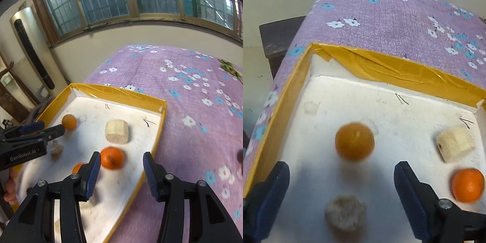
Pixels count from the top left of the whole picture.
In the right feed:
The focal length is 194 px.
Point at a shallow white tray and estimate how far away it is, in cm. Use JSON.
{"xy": [293, 92], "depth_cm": 16.4}
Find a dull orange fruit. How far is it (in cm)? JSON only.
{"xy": [354, 141], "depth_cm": 14.6}
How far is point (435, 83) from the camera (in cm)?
19.9
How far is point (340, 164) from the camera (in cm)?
16.0
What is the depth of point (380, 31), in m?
0.30
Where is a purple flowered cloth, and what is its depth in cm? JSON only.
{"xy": [407, 22], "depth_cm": 32.0}
